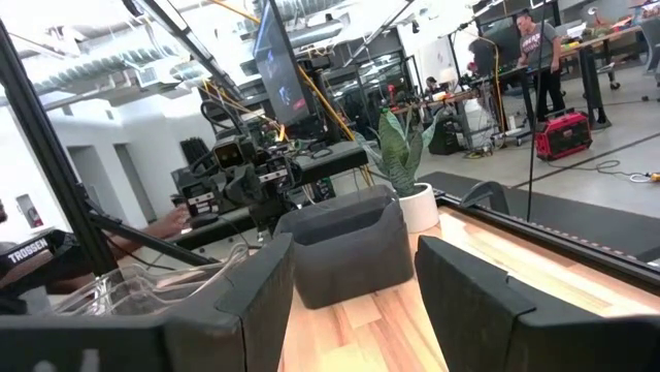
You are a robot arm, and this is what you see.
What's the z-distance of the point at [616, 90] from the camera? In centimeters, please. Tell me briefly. The camera is separated from the point at [616, 90] by 477.9 cm.
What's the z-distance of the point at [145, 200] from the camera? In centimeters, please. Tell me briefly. The camera is separated from the point at [145, 200] by 532.1 cm.
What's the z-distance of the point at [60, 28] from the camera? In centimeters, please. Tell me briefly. The camera is separated from the point at [60, 28] by 350.7 cm.
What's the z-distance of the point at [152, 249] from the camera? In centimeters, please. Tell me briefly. The camera is separated from the point at [152, 249] by 69.0 cm.
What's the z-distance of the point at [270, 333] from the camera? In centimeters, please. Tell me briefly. The camera is separated from the point at [270, 333] by 7.7 cm.
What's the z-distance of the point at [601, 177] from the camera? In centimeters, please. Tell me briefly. The camera is separated from the point at [601, 177] by 259.2 cm.
